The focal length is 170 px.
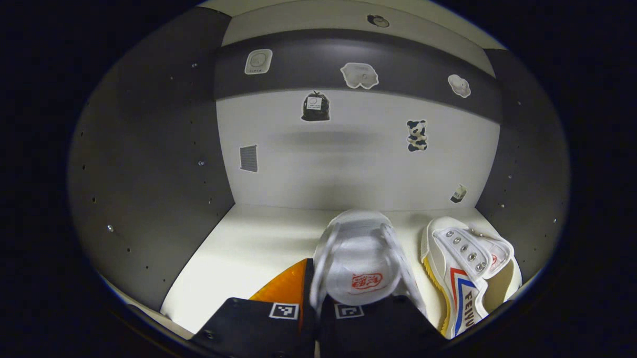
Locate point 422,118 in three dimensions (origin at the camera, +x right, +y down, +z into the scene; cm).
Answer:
(14.9, -9.9, 19.3)

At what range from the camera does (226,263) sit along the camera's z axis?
0.163 m

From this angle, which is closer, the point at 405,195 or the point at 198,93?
the point at 198,93

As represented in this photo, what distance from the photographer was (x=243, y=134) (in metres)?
0.226

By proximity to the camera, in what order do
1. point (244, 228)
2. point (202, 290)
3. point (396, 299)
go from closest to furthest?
1. point (396, 299)
2. point (202, 290)
3. point (244, 228)

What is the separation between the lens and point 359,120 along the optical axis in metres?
0.207

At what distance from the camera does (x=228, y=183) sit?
0.884 ft

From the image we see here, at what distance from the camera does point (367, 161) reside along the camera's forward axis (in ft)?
0.776

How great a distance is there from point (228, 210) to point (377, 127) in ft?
0.954

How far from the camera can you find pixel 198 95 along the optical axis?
0.158 meters

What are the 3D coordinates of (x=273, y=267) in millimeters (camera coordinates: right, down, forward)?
(-53, 118, 167)

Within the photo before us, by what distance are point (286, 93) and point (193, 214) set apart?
0.223 m

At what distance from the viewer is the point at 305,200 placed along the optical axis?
0.923 ft

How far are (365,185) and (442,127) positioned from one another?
16.6 cm

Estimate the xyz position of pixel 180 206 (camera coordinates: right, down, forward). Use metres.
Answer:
(-0.168, 0.037, 0.151)

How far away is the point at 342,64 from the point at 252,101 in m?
0.135

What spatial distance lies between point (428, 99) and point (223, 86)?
11.71 inches

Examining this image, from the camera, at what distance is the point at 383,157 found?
23.1 cm

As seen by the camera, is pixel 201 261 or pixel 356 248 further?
pixel 201 261

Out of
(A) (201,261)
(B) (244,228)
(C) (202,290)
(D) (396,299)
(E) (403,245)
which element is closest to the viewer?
(D) (396,299)

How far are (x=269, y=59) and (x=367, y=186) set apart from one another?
10.25 inches

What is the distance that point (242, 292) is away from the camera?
0.126m

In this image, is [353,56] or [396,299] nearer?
[396,299]
